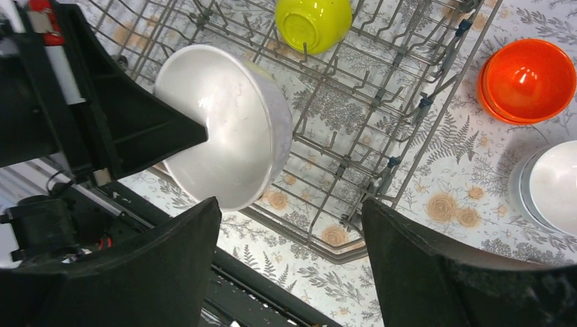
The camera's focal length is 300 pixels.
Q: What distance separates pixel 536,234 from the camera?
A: 43.4 centimetres
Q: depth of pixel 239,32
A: 50.2 centimetres
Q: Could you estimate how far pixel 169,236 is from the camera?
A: 9.2 centimetres
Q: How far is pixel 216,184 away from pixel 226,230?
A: 26.9 centimetres
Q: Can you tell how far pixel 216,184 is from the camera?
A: 23.0 centimetres
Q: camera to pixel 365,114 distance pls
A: 47.2 centimetres
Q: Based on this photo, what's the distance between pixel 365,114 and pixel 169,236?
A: 42.4 centimetres
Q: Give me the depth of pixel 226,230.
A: 47.9 centimetres
